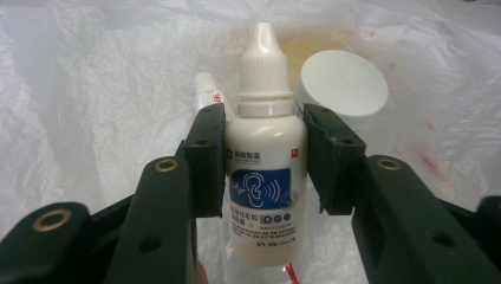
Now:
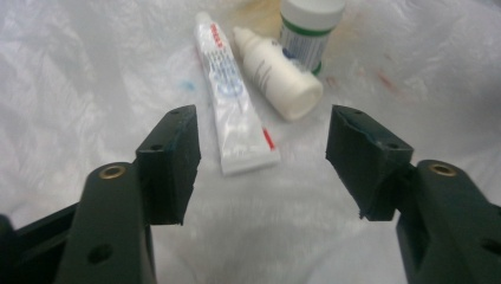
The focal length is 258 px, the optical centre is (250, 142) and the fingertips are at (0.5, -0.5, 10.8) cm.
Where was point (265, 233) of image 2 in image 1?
out of view
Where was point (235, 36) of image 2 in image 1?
[242, 109]
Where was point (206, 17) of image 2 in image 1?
[209, 83]
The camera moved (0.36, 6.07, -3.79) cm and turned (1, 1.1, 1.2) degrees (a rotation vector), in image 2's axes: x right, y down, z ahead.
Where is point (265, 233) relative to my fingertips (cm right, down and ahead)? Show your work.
In image 1: out of view, so can't triangulate
Depth ≈ 13.0 cm
Right of the camera = (x − centre x) × depth ÷ focal length = (265 − 250) × 13.0 ÷ 258 = 0.8 cm
Down from the camera = (y − centre y) × depth ÷ focal length = (233 − 142) × 13.0 ÷ 258 = 4.6 cm
Offset = (right, down, depth) − fingertips = (0.8, 4.6, 13.0) − (0.5, -0.5, 10.8) = (0.3, 5.1, 2.2) cm
Would the fingertips close on that exact spot? no
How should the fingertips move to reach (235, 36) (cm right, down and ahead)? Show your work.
In image 1: (242, 109)
Lens distortion: small
Corrected for the turn = (242, 109) rotated by (-1, -1.1, -1.2) degrees = (236, 114)
Shift in y = 114 − 36 = 78 px
Pixels from centre = 114 − 142 = -28 px
Depth = (focal length × move down − pixels from centre × move ahead) ÷ shift = (258 × 6.07 − (-28) × (-3.79)) ÷ 78 = (1566.06 − 106.12) ÷ 78 = 1459.94 ÷ 78 = 18.7 cm
Right of the camera = (x − centre x) × depth ÷ focal length = (235 − 250) × 18.7 ÷ 258 = -1.1 cm
Down from the camera = (y − centre y) × depth ÷ focal length = (36 − 142) × 18.7 ÷ 258 = -7.7 cm
Offset = (right, down, depth) − fingertips = (-1.1, -7.7, 18.7) − (0.5, -0.5, 10.8) = (-1.6, -7.2, 7.9) cm
Would the fingertips close on that exact spot? no
